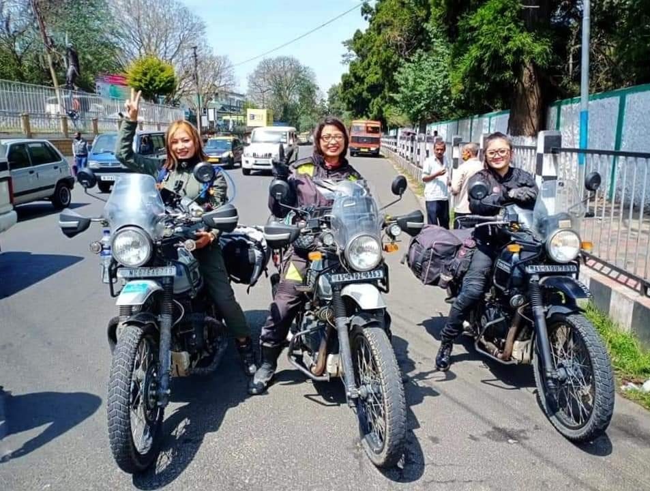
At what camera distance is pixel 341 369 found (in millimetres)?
3500

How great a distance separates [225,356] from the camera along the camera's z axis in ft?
15.1

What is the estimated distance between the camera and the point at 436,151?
8.98m

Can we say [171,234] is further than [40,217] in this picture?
No

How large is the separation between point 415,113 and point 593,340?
86.0 feet

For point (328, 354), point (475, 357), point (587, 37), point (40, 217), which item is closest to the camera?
point (328, 354)

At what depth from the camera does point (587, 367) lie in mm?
3244

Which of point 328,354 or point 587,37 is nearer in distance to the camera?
point 328,354

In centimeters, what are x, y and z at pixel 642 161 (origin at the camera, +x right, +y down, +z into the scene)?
(267, -70, 482)

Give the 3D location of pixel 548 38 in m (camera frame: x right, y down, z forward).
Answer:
(5.28, -4.88, 13.52)

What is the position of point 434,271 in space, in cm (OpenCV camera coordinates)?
(86, 21, 450)

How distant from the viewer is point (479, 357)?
4.64m

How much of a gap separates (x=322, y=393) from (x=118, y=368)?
1.55 metres

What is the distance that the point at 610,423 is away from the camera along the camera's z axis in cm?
357

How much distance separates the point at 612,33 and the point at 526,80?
2.78 meters

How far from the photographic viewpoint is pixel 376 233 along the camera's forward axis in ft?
10.7

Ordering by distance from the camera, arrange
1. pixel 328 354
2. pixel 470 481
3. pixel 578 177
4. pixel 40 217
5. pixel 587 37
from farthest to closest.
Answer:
pixel 40 217 > pixel 587 37 > pixel 578 177 > pixel 328 354 > pixel 470 481

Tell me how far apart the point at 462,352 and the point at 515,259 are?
126 cm

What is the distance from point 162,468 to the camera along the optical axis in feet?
10.1

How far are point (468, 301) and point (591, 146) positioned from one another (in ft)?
30.7

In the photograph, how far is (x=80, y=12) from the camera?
148 feet

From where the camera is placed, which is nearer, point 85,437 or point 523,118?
point 85,437

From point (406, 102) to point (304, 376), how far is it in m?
25.9
